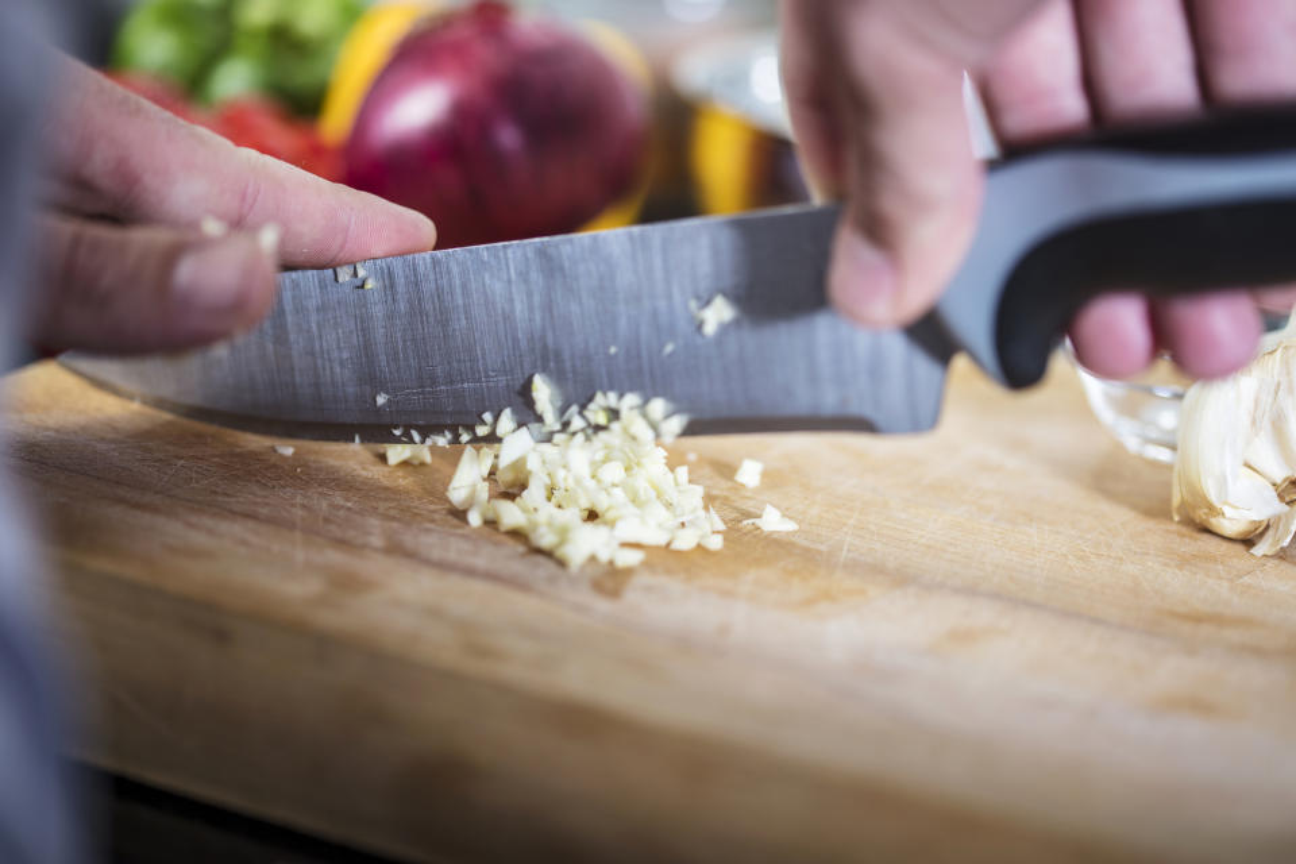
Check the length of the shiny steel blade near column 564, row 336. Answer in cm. 17.5
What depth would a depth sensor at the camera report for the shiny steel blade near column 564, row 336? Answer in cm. 33.9
